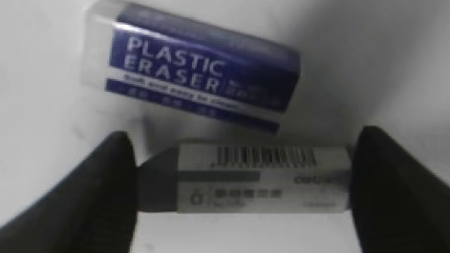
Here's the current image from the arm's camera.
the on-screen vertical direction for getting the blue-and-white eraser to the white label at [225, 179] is down
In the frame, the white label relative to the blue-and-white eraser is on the right.
